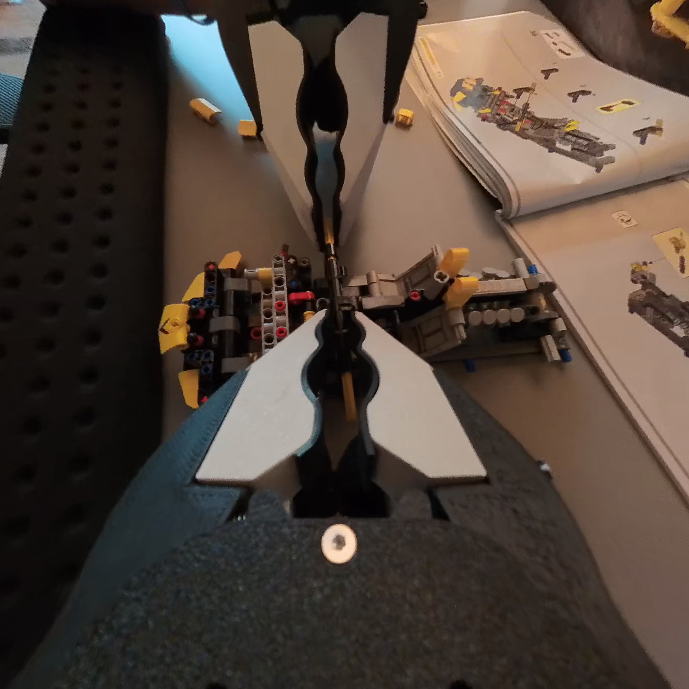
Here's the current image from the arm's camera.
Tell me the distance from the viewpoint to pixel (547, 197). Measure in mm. 216 mm
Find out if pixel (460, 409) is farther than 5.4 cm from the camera yes
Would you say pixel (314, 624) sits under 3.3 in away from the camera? yes
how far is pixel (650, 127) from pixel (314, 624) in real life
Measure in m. 0.382 m
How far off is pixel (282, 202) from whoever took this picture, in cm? 22.4 cm
